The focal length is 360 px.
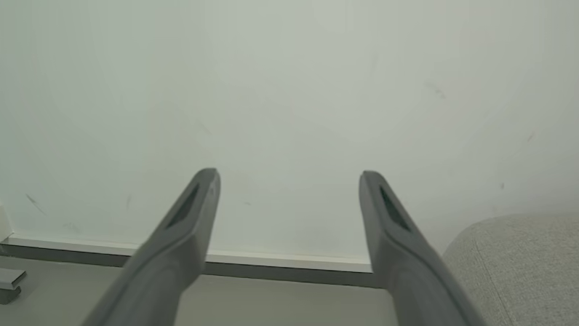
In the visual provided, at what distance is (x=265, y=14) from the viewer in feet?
1.915

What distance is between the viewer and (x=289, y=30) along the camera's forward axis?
587mm

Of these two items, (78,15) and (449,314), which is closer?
(449,314)

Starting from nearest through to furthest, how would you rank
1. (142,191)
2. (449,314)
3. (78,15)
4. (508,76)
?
(449,314)
(508,76)
(78,15)
(142,191)

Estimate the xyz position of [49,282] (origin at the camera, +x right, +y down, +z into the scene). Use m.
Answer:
(-0.583, 0.291, 0.858)

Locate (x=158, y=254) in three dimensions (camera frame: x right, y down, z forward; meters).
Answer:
(-0.029, 0.020, 0.079)

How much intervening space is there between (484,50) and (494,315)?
0.408 m

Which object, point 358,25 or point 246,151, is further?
point 246,151

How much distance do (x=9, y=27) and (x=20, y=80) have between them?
0.105 meters

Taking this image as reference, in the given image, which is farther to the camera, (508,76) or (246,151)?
(246,151)

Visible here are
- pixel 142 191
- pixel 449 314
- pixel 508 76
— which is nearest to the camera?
pixel 449 314

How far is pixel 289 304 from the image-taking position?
0.753 m

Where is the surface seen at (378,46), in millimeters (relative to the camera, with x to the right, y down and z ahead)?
(145, -190, 573)

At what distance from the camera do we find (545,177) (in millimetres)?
612

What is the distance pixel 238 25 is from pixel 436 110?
14.44 inches

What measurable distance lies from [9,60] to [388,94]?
0.752 meters

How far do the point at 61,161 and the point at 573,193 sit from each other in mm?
1036

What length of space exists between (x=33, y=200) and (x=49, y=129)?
0.711 feet

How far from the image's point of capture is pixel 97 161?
770 millimetres

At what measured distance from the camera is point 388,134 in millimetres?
631

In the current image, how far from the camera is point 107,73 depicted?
2.225ft

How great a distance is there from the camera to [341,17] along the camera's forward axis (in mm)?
564

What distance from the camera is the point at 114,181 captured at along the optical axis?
786mm
